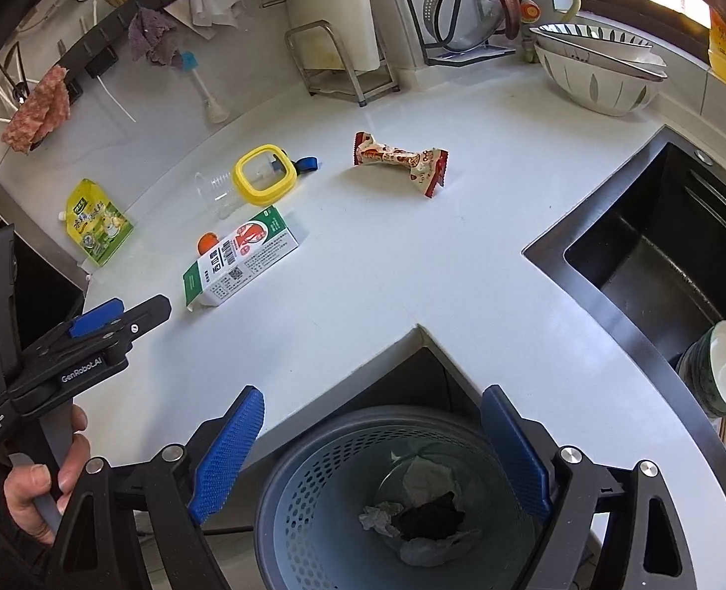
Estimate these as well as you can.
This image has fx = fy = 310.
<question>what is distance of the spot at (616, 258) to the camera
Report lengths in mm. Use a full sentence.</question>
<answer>From the viewpoint of this photo, the spot at (616, 258) is 196 mm away.</answer>
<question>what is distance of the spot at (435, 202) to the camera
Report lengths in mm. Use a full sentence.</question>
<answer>From the viewpoint of this photo, the spot at (435, 202) is 258 mm away.</answer>
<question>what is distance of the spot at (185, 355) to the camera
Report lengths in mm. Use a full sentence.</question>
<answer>From the viewpoint of this photo, the spot at (185, 355) is 254 mm away.</answer>
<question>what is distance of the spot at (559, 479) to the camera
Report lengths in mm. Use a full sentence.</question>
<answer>From the viewpoint of this photo, the spot at (559, 479) is 60 mm away.</answer>
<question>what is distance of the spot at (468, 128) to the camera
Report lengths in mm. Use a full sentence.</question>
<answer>From the viewpoint of this photo, the spot at (468, 128) is 316 mm away.</answer>
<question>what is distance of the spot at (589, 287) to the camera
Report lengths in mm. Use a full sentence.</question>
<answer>From the viewpoint of this photo, the spot at (589, 287) is 173 mm away.</answer>
